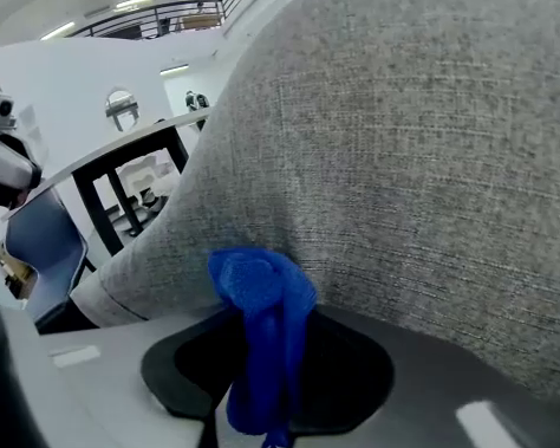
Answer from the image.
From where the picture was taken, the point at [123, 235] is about 1.57 m away.
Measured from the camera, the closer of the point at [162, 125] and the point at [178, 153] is the point at [162, 125].
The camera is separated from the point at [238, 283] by 0.09 m.
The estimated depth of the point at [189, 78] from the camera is 3.55 m.
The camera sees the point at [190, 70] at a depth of 3.45 m.
